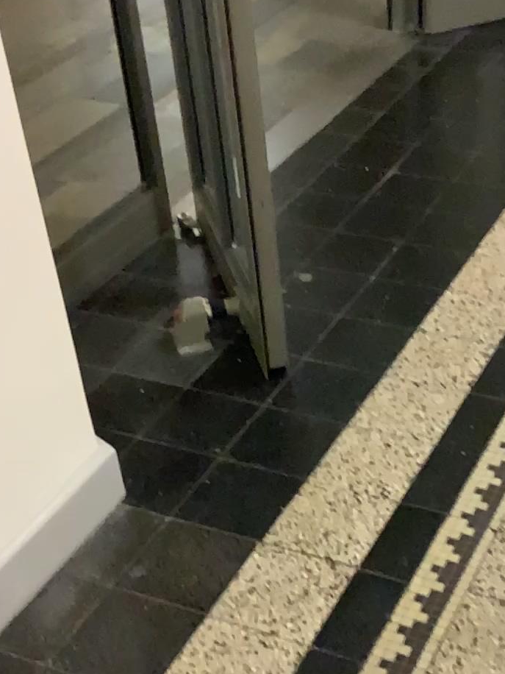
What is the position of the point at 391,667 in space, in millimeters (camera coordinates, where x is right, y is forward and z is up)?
(230, 1907, -550)

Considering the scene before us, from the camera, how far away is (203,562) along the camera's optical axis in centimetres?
218

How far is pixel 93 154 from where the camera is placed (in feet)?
12.7

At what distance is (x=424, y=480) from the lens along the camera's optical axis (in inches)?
90.9

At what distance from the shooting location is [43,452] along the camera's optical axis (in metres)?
2.11

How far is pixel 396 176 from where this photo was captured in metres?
3.55

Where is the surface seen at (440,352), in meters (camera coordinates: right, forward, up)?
(0.44, 2.70, -0.04)

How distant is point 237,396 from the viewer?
2.63 metres

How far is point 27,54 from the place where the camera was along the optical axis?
190 inches

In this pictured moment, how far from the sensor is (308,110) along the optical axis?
13.2ft

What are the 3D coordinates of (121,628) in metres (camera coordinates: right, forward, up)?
(-0.23, 2.06, -0.51)

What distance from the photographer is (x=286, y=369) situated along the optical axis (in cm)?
270

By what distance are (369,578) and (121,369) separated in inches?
36.0
